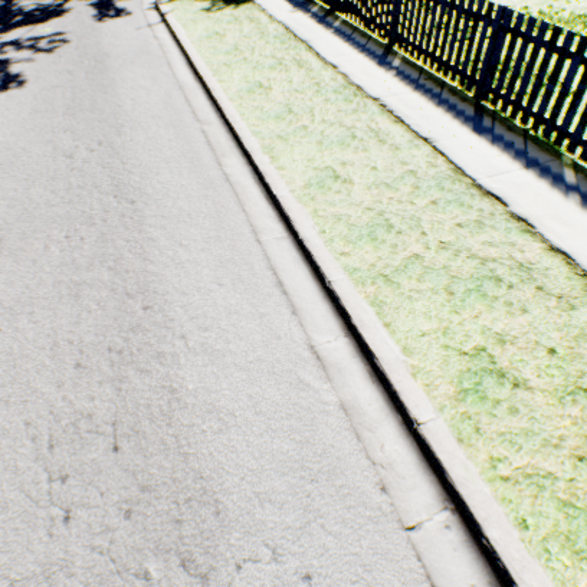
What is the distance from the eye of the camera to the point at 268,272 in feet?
13.6

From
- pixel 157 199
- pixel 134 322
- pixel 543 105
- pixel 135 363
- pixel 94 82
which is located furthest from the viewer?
pixel 94 82

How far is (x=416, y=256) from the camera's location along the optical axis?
414cm

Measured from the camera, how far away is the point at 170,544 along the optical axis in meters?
2.71

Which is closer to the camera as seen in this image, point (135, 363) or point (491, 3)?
point (135, 363)

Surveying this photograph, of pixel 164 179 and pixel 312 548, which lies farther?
pixel 164 179

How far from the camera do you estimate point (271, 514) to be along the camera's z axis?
282cm

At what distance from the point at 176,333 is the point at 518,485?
2513mm

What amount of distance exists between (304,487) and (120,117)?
5501 mm

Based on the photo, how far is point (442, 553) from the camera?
2.72 m

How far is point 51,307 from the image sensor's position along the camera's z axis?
3838mm

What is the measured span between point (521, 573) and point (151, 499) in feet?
6.67

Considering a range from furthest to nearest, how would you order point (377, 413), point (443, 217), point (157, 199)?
point (157, 199) → point (443, 217) → point (377, 413)

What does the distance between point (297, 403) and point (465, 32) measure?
19.4 ft

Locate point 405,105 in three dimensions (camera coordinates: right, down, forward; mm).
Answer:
(1558, -2654, 6240)

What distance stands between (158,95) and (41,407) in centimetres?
516

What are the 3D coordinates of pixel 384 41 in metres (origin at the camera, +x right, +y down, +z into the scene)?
(1.69, -4.72, 8.13)

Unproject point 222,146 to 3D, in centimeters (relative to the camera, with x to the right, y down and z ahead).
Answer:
(-92, -190, 568)

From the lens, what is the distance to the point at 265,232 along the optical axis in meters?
4.53

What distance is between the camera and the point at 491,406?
317 centimetres

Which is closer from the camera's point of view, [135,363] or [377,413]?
[377,413]

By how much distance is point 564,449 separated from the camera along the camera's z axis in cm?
299

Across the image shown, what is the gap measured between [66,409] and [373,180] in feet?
11.8
